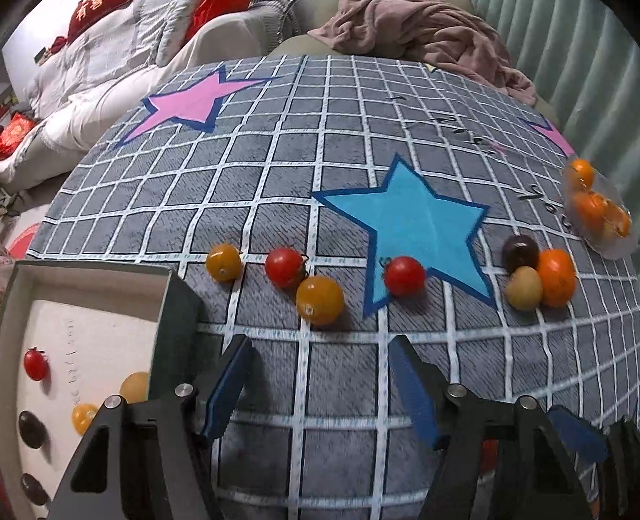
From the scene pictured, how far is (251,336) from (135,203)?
0.156 meters

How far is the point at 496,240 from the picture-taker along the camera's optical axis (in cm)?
15.6

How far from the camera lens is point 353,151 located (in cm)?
19.7

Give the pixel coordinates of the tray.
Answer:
[85, 273]

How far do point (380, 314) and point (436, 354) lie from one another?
0.037 m

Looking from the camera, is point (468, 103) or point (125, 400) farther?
point (468, 103)

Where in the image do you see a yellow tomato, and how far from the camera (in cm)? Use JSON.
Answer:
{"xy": [319, 299], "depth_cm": 11.6}

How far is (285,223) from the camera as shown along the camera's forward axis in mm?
158

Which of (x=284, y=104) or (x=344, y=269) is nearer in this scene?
(x=344, y=269)

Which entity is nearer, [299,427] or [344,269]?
[299,427]

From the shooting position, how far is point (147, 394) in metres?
0.076

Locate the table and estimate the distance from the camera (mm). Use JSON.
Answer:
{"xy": [341, 122], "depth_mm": 221}

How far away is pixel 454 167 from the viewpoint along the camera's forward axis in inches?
7.63

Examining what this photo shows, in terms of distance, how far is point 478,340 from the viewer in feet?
0.396

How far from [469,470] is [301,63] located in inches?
18.25

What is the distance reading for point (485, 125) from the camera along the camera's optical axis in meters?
0.247

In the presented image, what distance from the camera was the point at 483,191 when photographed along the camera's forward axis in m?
0.180

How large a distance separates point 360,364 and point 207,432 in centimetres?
7.9

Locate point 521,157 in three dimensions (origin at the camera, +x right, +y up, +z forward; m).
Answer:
(0.235, 0.123, 0.219)

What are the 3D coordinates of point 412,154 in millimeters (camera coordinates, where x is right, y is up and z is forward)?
(79, 90, 199)
